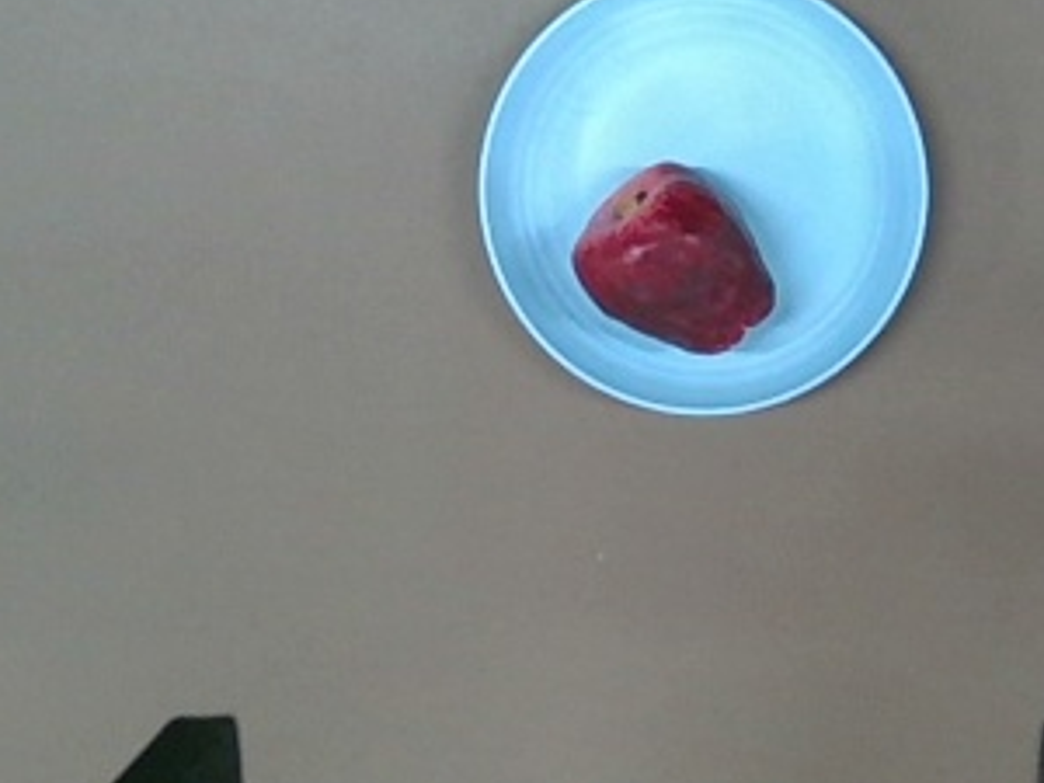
> Which half of the picture (left or right) would you mask so that the part of the blue plate at (725, 71) disappears?
right
> Would a sticker reading 'bigger of the pair' be misplaced if it went on the dark red apple at (669, 262) rather than the blue plate at (725, 71)?
yes
